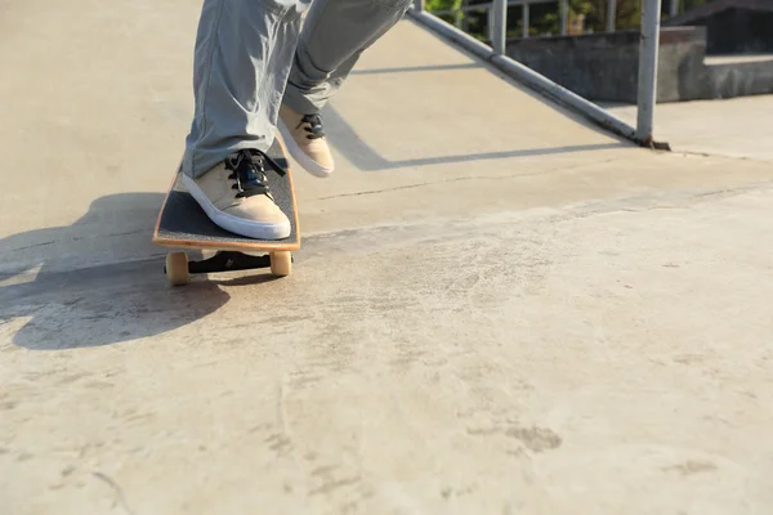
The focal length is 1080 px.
**Which object lies further away from the lens, the skateboard near (x=219, y=240) or the surface at (x=204, y=368)?
[1] the surface at (x=204, y=368)
[2] the skateboard near (x=219, y=240)**
2

**What's the range from the camera to the skateboard truck near (x=224, y=264)?
[1] 3.59 m
[2] 1.66 m**
2

**Which one's nearer, the shoe sole near (x=236, y=220) or the surface at (x=101, y=180)?
[1] the shoe sole near (x=236, y=220)
[2] the surface at (x=101, y=180)**
1

**Is the separation between the surface at (x=441, y=164) and the camera under 4 m?
[1] No
[2] Yes**
2

**Estimate the camera's range to the surface at (x=22, y=214).
[1] 1.99 m
[2] 1.22 m**
1

